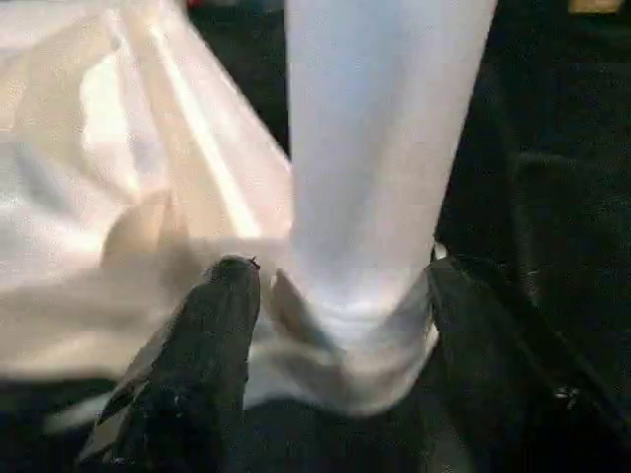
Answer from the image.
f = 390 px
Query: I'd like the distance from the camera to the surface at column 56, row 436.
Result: Approx. 15.6 cm.
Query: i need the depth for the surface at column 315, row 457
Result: Approx. 15.0 cm.
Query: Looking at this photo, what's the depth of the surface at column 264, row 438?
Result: Approx. 14.8 cm.
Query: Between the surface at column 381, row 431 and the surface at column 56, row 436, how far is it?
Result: Approx. 13.0 cm.
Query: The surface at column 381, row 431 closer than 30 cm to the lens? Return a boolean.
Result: True
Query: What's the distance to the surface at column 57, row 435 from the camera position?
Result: Approx. 15.6 cm.
